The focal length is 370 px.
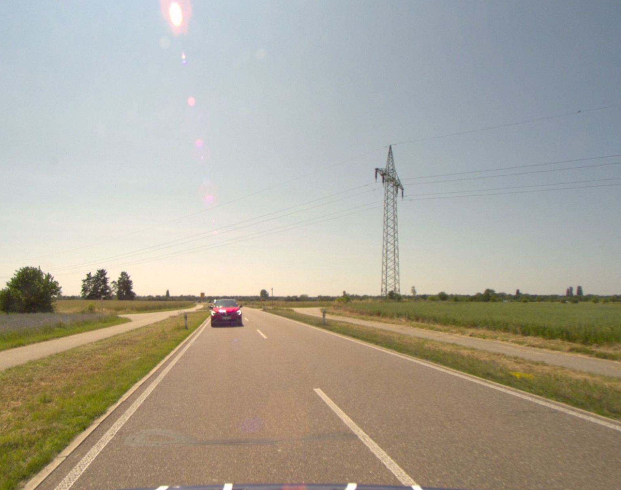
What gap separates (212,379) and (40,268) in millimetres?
50092

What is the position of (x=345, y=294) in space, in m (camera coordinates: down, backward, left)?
(8.27, -62.14, -5.09)

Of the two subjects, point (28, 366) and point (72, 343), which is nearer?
point (28, 366)

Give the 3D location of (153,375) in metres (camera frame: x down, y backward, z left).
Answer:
(2.86, -7.29, 3.46)

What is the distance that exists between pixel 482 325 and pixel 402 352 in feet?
32.3

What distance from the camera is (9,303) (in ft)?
127

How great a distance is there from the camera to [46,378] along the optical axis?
6.66 metres

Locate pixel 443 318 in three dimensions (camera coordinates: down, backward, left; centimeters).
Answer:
(416, -2179, -700)

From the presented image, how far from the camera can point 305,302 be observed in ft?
227

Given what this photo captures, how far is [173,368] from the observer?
8232mm

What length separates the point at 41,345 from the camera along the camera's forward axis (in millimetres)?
13046

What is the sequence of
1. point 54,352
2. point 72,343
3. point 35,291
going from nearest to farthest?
point 54,352 → point 72,343 → point 35,291

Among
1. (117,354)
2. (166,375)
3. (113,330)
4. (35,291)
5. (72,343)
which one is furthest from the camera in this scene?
(35,291)

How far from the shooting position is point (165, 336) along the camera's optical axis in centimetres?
1509

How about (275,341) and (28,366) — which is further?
(275,341)

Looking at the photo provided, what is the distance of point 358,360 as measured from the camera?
955cm

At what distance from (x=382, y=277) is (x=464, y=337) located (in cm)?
5161

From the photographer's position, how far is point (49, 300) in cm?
4292

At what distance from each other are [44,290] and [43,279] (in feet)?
7.08

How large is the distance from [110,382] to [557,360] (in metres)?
11.9

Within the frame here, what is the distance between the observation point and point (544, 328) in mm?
15778

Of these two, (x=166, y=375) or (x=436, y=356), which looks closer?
(x=166, y=375)

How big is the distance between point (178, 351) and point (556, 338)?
1361cm
